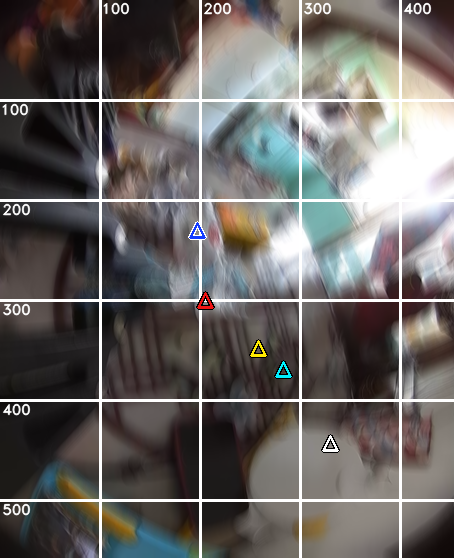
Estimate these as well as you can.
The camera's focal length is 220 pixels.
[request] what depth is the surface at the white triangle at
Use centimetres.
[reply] 20.7
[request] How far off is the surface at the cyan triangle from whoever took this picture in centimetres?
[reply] 33.6
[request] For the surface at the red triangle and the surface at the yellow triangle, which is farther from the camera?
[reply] surface at the yellow triangle
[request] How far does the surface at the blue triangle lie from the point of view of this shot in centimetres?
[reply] 26.9
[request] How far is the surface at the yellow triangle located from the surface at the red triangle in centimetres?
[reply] 12.9
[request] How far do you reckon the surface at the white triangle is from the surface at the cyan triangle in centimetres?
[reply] 15.8
